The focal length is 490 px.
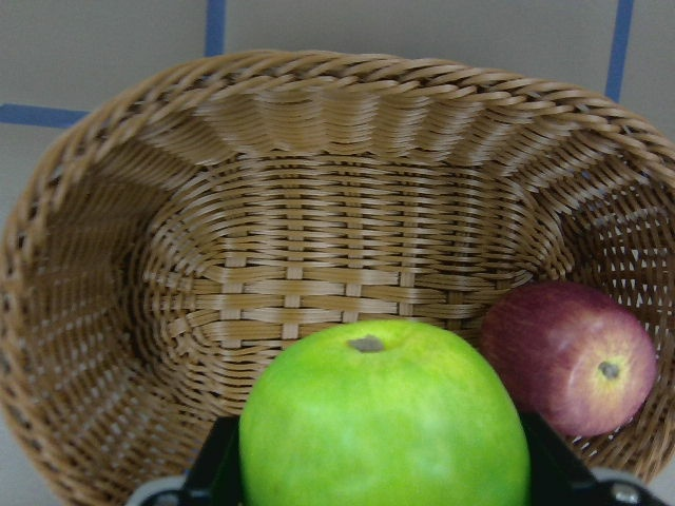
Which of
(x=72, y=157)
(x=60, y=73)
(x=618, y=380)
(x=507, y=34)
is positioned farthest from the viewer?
(x=507, y=34)

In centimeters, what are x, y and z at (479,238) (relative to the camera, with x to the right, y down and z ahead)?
(8.2, -0.8, 28.7)

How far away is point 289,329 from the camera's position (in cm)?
27.6

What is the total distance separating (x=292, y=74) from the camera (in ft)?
0.669

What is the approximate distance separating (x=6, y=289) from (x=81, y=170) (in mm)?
57

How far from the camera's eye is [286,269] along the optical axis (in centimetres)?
27.3

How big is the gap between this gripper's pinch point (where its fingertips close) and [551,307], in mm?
127

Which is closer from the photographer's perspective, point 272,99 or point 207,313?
point 272,99

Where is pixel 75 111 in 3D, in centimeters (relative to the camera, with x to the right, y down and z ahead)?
(-13.8, -7.4, 25.5)

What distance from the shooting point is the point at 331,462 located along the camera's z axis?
13.7 cm

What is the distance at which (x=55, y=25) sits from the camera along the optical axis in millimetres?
249

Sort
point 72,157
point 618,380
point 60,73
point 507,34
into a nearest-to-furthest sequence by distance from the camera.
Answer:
point 72,157 → point 618,380 → point 60,73 → point 507,34

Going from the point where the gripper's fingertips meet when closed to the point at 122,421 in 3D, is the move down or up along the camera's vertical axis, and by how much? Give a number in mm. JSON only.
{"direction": "down", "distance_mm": 28}

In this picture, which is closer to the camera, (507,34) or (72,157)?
(72,157)

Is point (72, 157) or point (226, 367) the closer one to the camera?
point (72, 157)

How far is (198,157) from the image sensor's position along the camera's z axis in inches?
9.73

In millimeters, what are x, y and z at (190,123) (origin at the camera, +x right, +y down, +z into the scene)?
(-66, -57, 216)

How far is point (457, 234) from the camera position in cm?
28.4

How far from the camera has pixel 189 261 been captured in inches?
10.47

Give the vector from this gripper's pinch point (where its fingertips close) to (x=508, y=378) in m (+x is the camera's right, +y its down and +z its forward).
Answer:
(0.073, 0.006, 0.087)

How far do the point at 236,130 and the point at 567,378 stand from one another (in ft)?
0.640

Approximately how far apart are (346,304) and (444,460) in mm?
149

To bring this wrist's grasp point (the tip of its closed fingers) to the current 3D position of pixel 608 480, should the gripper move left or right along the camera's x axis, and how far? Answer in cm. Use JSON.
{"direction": "right", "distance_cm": 4.9}

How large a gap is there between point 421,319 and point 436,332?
11.5 centimetres

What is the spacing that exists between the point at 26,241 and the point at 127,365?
0.096 meters

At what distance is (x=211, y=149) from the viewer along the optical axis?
245 mm

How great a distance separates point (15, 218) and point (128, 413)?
0.115m
